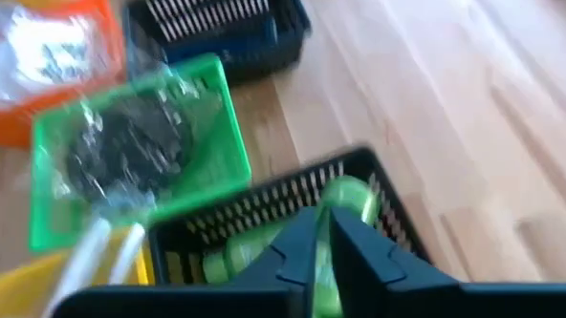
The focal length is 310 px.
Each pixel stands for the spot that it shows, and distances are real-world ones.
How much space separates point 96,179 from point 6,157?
15.5cm

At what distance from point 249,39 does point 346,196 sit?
21.2 centimetres

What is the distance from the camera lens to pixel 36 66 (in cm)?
26.4

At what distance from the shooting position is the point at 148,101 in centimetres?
24.6

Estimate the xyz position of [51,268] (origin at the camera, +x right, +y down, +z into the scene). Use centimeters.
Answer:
(-14.7, 7.0, 19.9)

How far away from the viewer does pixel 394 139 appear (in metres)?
0.259

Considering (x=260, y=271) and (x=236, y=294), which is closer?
(x=236, y=294)

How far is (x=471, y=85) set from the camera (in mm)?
268

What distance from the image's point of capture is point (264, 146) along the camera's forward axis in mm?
275

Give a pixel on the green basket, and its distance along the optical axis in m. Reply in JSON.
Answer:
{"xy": [214, 97], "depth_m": 0.260}

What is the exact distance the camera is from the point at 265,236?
0.216m

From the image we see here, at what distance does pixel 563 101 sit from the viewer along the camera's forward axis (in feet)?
0.817

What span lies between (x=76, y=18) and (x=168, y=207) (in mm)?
224

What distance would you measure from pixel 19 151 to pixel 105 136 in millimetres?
147

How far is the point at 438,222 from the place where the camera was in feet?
0.743

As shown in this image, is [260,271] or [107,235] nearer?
[260,271]

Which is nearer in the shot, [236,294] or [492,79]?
[236,294]

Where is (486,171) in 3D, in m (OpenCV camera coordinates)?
(0.161, 0.010, 0.236)
